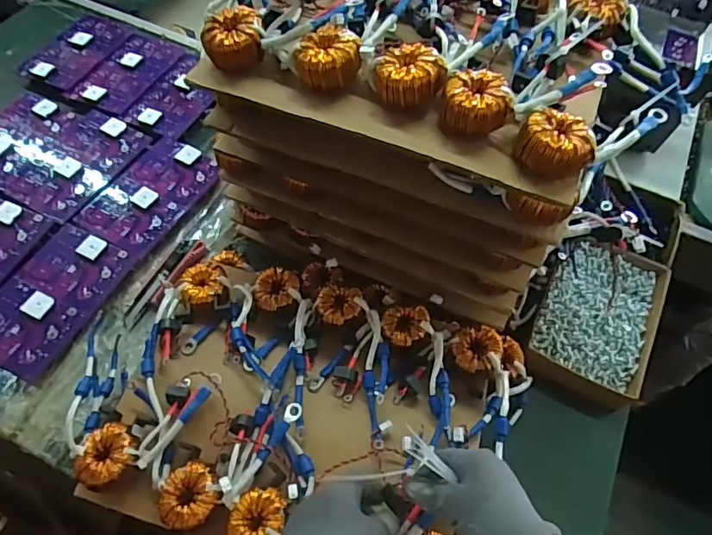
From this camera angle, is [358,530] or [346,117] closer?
[358,530]

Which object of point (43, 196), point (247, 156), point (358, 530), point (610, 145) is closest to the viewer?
point (358, 530)

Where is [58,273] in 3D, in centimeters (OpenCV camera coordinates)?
(-40.0, 0.9, 68.2)

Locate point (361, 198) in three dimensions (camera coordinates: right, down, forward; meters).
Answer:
(0.006, -0.076, 0.559)

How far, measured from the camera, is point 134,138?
0.82 meters

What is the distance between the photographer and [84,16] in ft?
3.32

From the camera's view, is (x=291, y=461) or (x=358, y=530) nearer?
(x=358, y=530)

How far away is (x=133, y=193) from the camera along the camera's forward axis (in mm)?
756

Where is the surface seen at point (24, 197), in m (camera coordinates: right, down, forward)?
(-0.489, -0.104, 0.750)

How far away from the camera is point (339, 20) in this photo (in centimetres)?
49.8

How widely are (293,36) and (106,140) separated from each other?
1.544ft

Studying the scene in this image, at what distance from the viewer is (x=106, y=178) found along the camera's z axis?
779 mm

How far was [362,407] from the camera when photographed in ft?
1.90

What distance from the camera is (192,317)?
0.62 metres

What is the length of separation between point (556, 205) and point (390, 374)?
26.7 centimetres

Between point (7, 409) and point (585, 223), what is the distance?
27.71 inches

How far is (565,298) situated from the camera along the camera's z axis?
0.68 m

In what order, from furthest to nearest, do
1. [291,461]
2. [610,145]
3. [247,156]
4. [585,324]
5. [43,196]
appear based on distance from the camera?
1. [43,196]
2. [585,324]
3. [247,156]
4. [291,461]
5. [610,145]

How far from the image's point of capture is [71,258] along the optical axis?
0.69m

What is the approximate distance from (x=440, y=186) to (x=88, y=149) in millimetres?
599

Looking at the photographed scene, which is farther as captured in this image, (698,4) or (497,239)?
(698,4)

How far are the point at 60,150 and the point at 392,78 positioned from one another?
0.60m

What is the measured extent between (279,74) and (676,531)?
5.085ft
